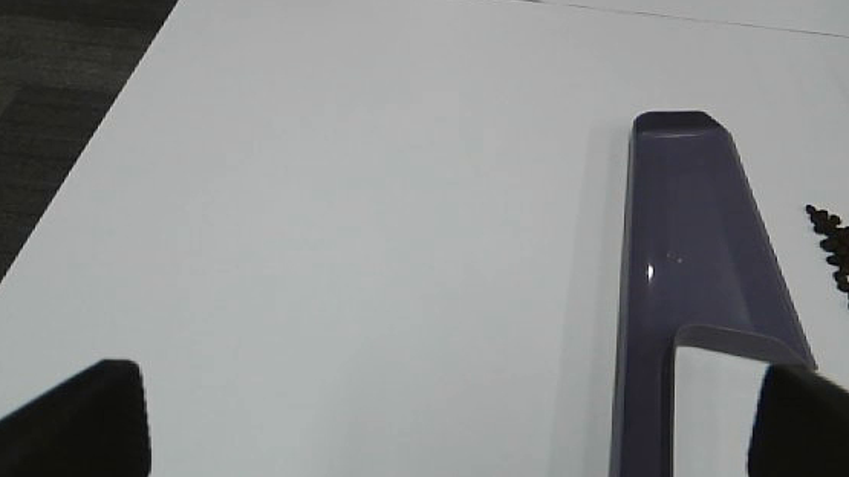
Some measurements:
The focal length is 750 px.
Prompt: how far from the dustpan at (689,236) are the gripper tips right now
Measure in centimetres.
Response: 40.3 cm

